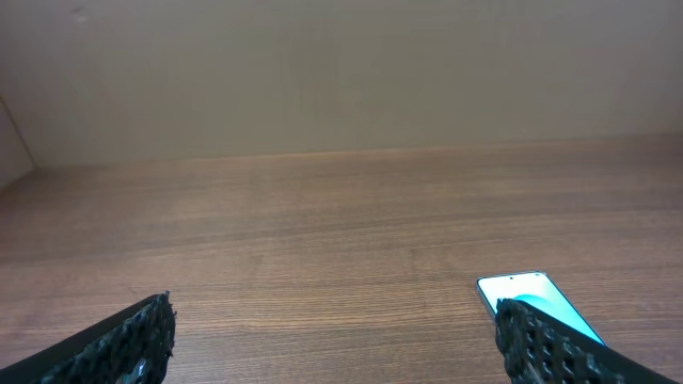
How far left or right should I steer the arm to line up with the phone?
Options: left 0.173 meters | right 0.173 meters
right 0.173 meters

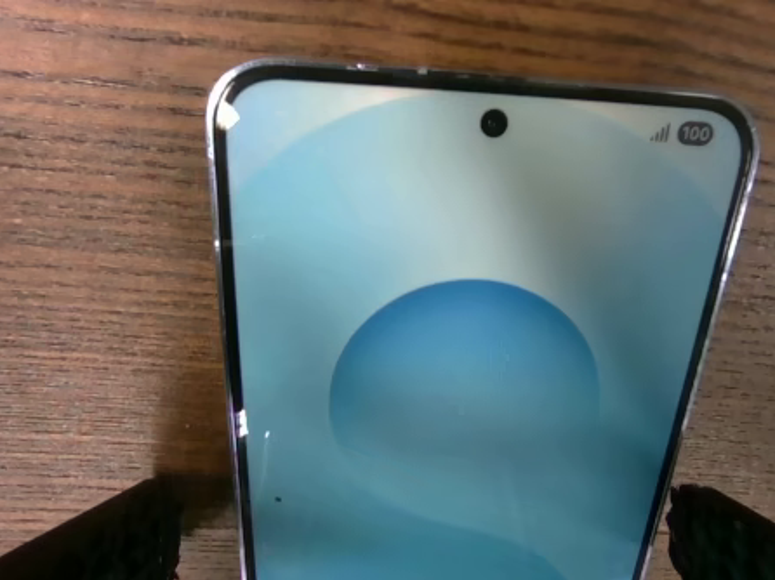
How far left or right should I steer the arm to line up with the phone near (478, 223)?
Right 0.007 meters.

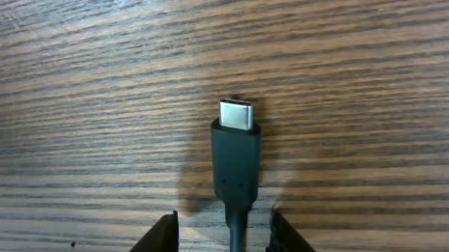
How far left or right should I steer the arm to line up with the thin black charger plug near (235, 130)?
Right 0.003 meters.

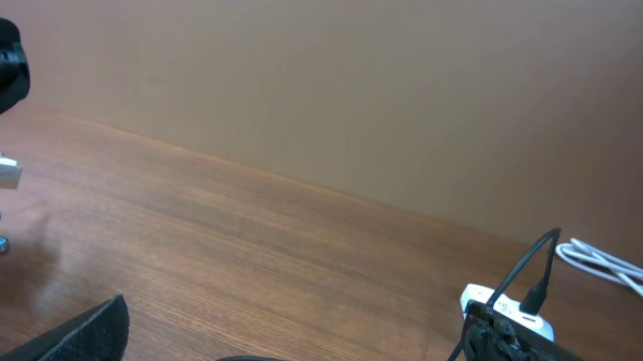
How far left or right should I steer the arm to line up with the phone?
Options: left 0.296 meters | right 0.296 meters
left 0.296 meters

